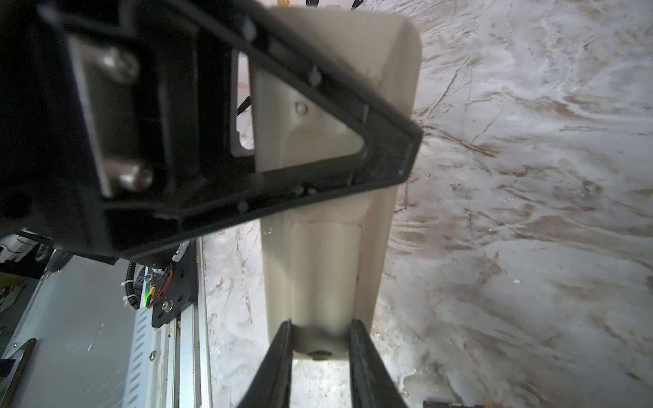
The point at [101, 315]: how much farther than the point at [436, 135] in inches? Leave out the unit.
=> 5.6
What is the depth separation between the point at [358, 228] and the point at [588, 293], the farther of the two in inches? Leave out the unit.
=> 2.3
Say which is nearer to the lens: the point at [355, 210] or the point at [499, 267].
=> point at [355, 210]
